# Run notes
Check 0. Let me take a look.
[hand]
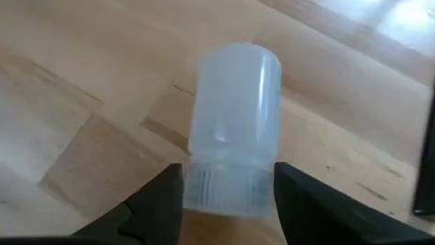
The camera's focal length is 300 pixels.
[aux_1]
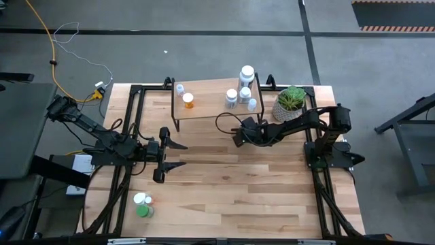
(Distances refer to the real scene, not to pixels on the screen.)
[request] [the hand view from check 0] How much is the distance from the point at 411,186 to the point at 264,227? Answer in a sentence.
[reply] The distance separating the point at 411,186 and the point at 264,227 is roughly 0.069 m.
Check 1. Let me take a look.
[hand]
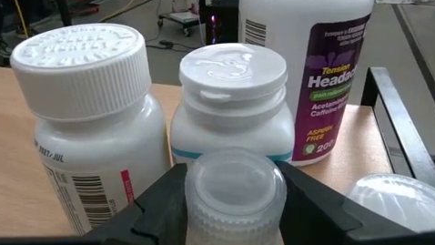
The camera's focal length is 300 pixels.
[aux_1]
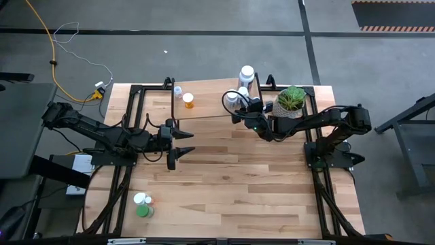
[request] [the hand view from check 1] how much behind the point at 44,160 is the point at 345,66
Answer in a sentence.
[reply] The extra depth of the point at 345,66 over the point at 44,160 is 0.042 m.
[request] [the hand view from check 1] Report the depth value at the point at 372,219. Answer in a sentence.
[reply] The distance from the camera to the point at 372,219 is 0.065 m.
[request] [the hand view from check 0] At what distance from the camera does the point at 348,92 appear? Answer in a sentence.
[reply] From the lens, the point at 348,92 is about 0.145 m away.
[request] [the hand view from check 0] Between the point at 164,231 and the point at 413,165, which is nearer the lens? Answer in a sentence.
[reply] Of the point at 413,165 and the point at 164,231, the shallower in depth is the point at 164,231.
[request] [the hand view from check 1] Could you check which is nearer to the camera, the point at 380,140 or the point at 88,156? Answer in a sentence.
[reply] Comparing how far the point at 380,140 and the point at 88,156 are from the camera, the nearer is the point at 88,156.
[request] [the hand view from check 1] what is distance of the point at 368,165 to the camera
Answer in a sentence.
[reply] Along the camera's viewing axis, the point at 368,165 is 0.179 m out.
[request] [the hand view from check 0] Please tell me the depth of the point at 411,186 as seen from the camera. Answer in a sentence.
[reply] Seen from the camera, the point at 411,186 lies at a depth of 0.132 m.
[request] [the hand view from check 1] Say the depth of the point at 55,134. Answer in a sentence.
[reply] From the lens, the point at 55,134 is about 0.096 m away.
